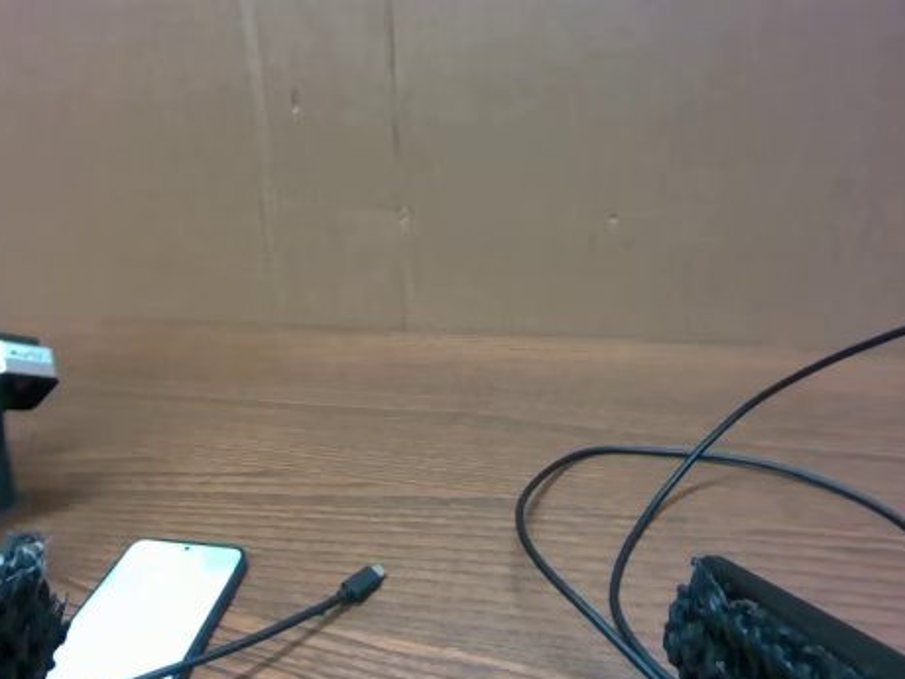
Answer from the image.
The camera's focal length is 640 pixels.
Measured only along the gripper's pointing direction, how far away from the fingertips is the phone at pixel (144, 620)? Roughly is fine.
7 in
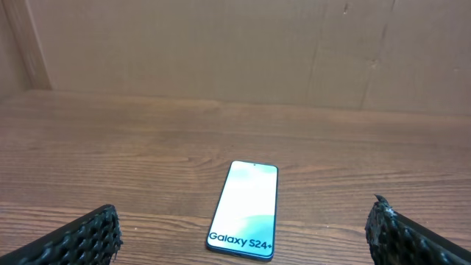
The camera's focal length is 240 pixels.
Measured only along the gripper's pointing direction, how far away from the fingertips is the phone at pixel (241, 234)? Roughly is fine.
5 in
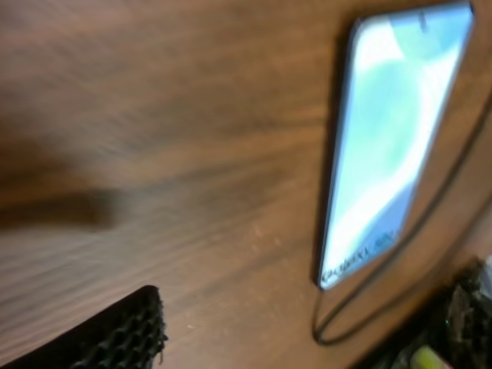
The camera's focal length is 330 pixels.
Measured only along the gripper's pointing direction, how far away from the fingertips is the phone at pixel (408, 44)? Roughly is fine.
3 in
